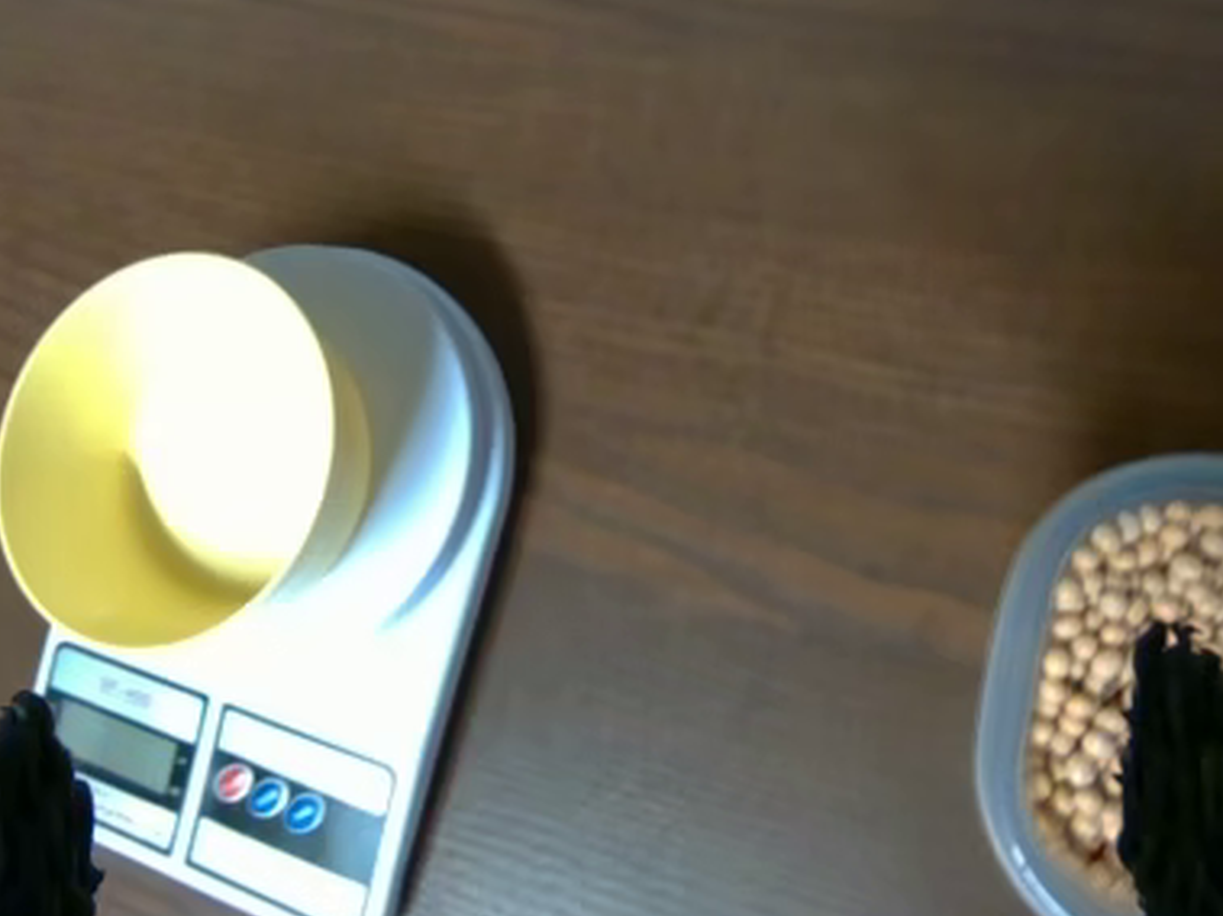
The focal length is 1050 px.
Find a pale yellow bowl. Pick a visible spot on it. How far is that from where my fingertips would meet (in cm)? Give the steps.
Where the fingertips would meet: pixel (568, 788), depth ≈ 9.5 cm
Pale yellow bowl: pixel (182, 459), depth ≈ 34.5 cm
Forward = object depth − fingertip depth = 34.5 − 9.5 = 25.0 cm
Right of the fingertips ≈ -12.8 cm
Down from the fingertips ≈ -1.7 cm
Distance = √(forward² + right² + down²) = √(25.0² + (-12.8)² + (-1.7)²) = 28.1 cm
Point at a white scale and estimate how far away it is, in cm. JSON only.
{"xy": [253, 736], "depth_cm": 34.3}
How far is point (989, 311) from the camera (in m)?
0.33
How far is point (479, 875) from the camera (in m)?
0.33
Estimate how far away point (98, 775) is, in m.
0.36
